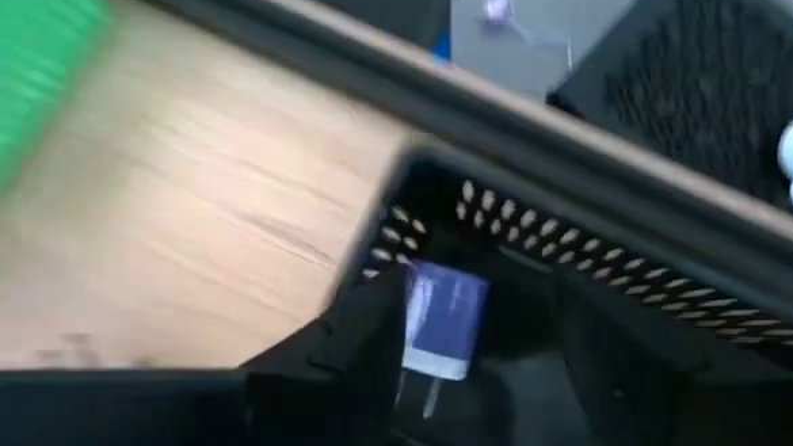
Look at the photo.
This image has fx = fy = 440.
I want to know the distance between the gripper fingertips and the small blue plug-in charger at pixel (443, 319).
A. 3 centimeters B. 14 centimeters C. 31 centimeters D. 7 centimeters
A.
